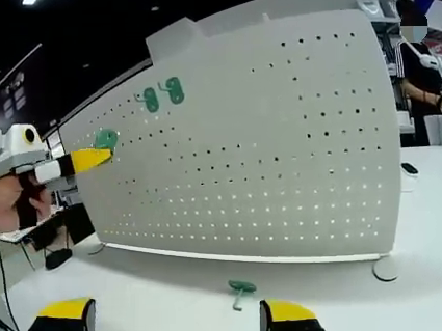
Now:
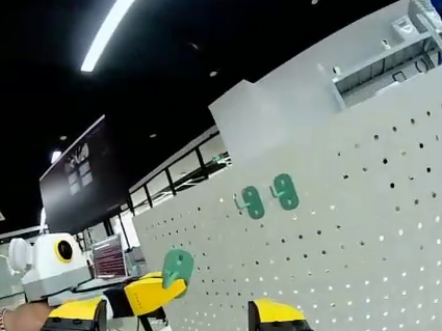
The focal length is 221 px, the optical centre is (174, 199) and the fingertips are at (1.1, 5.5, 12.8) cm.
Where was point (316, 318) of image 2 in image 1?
[221, 207]
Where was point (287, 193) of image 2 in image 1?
[176, 91]
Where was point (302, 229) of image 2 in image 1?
[187, 118]
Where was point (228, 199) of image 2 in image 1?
[132, 99]
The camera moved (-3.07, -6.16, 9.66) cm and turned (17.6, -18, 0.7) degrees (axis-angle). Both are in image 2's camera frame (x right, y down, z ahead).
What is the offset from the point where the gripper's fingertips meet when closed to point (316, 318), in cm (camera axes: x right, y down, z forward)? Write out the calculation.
Same point in image 1: (221, 207)
Lens distortion: too large to triangulate
Estimated depth: about 22.2 cm
Right of the camera: about 19.5 cm
Down from the camera: about 16.3 cm
Offset = (right, down, depth) - fingertips = (19.5, 16.3, 22.2) - (1.1, 5.5, 12.8) = (18.4, 10.8, 9.4) cm
Between the fingers? no
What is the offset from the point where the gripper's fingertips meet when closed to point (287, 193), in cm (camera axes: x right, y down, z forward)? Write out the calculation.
Same point in image 1: (176, 91)
Lens distortion: too large to triangulate
Estimated depth: about 24.3 cm
Right of the camera: about 13.8 cm
Down from the camera: about -0.7 cm
Offset = (right, down, depth) - fingertips = (13.8, -0.7, 24.3) - (1.1, 5.5, 12.8) = (12.7, -6.2, 11.5) cm
Between the fingers? no
